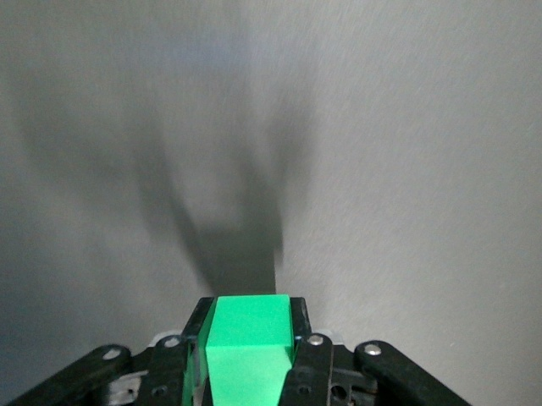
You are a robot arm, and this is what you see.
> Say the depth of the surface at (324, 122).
16.1 centimeters
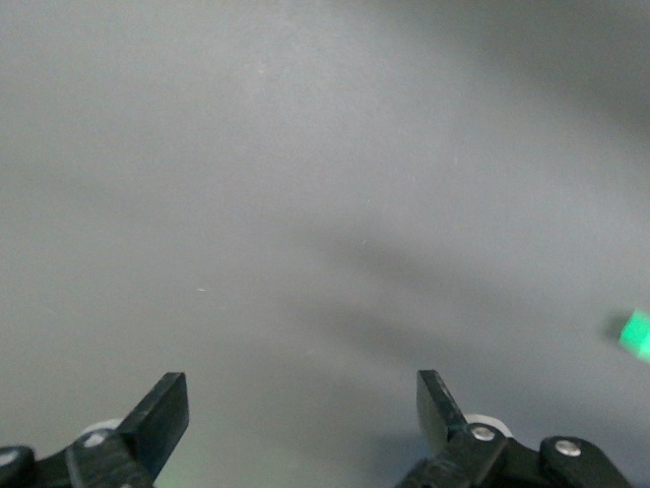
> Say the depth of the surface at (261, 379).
52.1 centimeters
